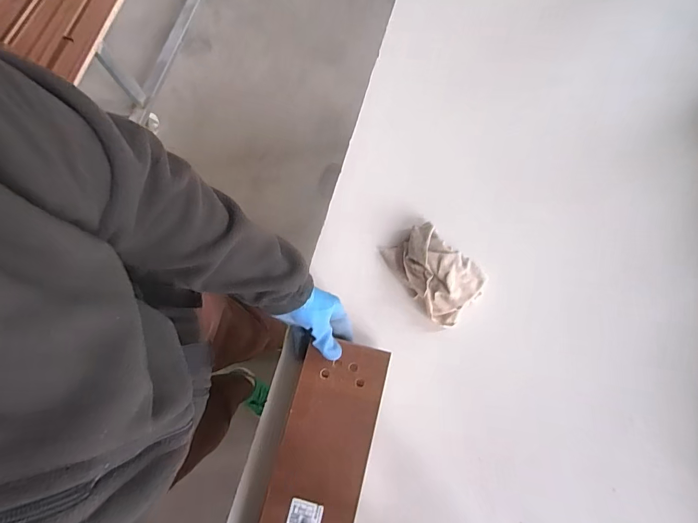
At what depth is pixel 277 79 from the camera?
1.77m

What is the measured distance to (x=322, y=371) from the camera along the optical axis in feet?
1.76

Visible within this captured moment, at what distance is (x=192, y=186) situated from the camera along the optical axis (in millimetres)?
367

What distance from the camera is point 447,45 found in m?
0.79

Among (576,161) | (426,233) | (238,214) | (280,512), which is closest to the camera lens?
(238,214)

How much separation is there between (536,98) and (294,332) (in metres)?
0.65

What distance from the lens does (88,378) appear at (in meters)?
0.22

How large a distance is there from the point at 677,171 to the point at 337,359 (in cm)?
65.1

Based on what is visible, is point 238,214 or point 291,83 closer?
point 238,214

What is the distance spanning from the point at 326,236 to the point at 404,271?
14.1cm

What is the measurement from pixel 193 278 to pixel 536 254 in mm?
584

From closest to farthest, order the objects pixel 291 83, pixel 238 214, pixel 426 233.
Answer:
1. pixel 238 214
2. pixel 426 233
3. pixel 291 83

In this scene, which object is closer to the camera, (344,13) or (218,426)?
(218,426)

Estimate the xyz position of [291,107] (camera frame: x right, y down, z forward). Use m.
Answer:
(-0.249, -0.673, 1.714)

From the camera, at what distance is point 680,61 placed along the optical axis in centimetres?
70.7

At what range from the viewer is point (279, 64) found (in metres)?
1.80

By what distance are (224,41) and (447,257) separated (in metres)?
1.75

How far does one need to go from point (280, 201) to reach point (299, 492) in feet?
3.77

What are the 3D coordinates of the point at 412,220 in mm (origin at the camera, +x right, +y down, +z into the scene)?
(103, -66, 631)

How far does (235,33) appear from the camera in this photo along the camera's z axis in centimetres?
182.4

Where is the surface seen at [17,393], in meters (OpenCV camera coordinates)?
(-0.158, 0.063, 0.187)

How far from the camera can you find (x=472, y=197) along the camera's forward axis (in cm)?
76.6

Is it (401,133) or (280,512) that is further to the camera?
(401,133)
